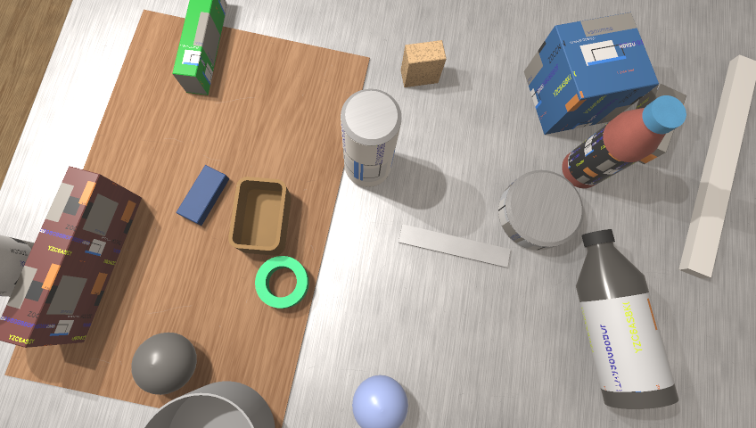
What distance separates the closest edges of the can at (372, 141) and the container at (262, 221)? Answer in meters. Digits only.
0.07
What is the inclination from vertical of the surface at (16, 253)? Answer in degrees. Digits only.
0
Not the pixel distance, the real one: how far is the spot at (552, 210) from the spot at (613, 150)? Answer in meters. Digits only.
0.09
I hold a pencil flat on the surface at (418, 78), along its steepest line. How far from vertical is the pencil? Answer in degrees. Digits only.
0
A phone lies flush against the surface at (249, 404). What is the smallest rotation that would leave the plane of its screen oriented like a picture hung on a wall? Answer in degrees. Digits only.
0
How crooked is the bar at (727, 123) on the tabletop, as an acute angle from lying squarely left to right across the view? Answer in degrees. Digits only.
68
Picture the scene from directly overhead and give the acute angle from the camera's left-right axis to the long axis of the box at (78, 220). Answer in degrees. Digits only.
75
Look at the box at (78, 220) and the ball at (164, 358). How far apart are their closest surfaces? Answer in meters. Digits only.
0.07
